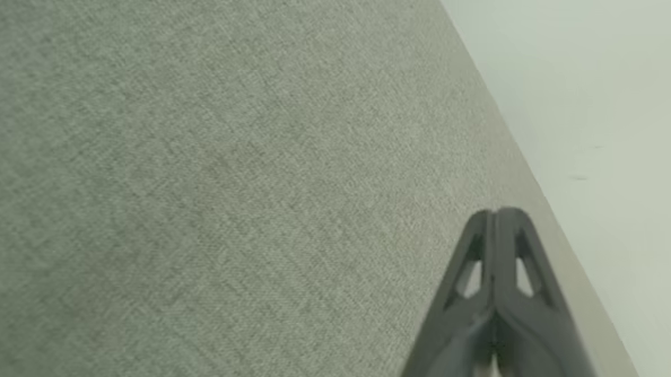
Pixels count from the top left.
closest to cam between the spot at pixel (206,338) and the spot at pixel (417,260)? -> the spot at pixel (206,338)
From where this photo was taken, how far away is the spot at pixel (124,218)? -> 0.186 metres
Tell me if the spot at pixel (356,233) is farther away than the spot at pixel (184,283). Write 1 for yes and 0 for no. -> 1
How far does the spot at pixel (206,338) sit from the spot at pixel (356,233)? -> 0.093 metres
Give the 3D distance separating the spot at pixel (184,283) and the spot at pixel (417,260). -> 0.134 metres
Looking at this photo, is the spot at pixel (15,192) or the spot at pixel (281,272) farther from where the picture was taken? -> the spot at pixel (281,272)
